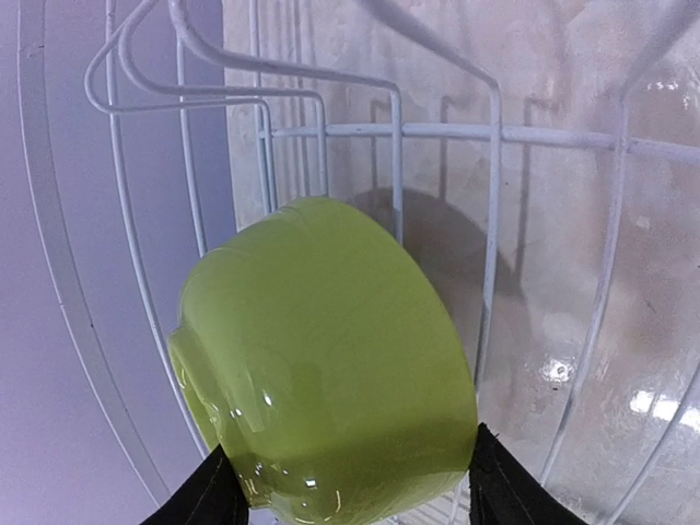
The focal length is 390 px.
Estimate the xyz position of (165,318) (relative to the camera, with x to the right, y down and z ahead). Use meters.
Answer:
(-0.134, 0.040, 0.257)

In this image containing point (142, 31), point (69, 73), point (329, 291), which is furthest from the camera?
point (142, 31)

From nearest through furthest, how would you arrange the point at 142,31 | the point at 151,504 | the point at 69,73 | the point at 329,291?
the point at 329,291 → the point at 69,73 → the point at 142,31 → the point at 151,504

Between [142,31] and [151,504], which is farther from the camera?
[151,504]

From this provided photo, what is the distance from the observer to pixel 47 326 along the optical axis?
19.3 centimetres

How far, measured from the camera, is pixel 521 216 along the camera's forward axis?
0.361ft

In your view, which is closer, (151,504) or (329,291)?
(329,291)

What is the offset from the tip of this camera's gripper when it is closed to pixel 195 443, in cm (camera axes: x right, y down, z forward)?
(-14.0, 11.0, 20.7)

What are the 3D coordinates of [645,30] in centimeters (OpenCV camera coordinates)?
(7.5, -6.0, 6.5)

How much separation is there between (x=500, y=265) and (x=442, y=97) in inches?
2.28

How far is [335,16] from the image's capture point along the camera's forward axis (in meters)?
0.134

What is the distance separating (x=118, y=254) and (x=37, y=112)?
0.107m

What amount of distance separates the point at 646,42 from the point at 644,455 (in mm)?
128

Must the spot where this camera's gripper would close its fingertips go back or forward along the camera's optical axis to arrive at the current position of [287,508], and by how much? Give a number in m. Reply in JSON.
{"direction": "back", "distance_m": 0.018}

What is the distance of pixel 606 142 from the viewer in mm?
85

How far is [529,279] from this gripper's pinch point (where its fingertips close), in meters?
0.074

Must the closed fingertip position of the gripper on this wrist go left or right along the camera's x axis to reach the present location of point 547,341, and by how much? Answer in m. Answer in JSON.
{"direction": "right", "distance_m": 0.064}

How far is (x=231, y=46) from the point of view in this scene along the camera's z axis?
188 millimetres

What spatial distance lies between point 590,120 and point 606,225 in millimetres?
29

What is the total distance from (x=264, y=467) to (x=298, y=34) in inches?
6.51

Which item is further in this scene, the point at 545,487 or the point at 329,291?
the point at 545,487

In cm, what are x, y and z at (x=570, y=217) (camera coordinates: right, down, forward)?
(6.3, -1.3, 9.9)

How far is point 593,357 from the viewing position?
4.08 inches

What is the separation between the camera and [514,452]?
5.33 inches

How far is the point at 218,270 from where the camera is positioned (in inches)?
3.51

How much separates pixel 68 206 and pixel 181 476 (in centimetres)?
25.5

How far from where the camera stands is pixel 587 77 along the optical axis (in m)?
0.082
